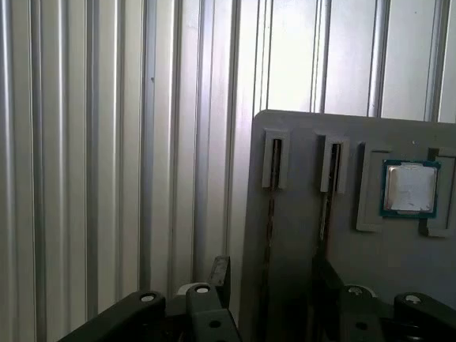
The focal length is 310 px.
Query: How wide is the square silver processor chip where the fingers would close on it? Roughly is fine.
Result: roughly 3cm
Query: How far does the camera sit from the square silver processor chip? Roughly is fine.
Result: roughly 20cm
